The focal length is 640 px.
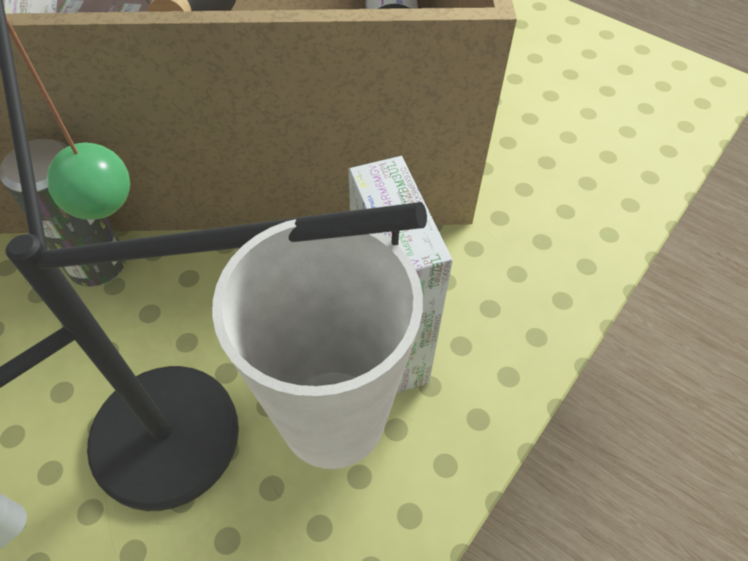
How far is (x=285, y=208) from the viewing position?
1.919ft

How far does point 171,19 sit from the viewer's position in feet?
1.40

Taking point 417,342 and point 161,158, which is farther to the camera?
point 161,158

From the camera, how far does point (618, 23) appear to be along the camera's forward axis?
31.03 inches

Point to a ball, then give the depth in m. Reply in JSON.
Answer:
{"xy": [88, 181], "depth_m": 0.417}

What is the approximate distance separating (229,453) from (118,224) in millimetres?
253

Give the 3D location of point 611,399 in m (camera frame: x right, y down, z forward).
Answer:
(0.533, 0.268, 1.438)

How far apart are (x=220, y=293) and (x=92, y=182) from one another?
0.26 metres

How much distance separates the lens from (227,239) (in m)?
0.23

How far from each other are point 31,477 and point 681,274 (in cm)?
155.6

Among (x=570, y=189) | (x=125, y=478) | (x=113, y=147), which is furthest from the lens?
(x=570, y=189)

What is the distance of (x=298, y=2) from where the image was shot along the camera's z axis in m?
0.80

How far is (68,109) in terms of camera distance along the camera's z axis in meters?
0.48

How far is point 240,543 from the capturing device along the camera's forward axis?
45.3 cm

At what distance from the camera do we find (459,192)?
0.57m

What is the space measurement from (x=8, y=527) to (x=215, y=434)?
0.14 meters

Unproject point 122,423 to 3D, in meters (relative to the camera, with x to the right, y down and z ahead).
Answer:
(-0.191, 0.108, 0.486)

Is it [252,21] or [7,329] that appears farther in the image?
[7,329]
